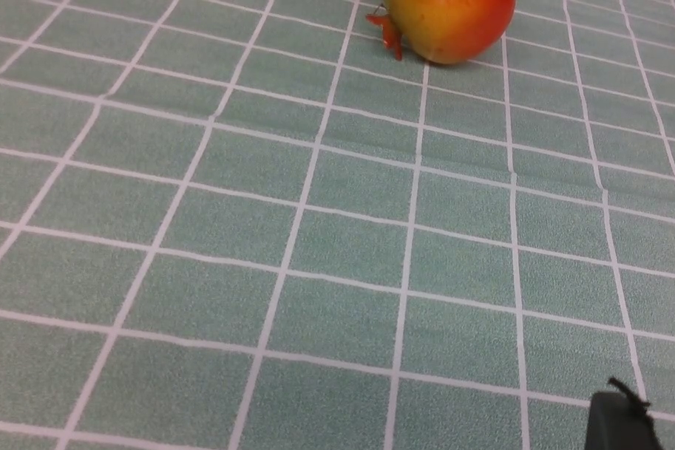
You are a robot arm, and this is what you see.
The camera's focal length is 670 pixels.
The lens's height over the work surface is 8.0 inches.
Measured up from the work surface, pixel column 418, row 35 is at 1.0 inches.
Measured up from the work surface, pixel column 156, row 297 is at 0.0 inches.
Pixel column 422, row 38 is 0.9 inches above the work surface.
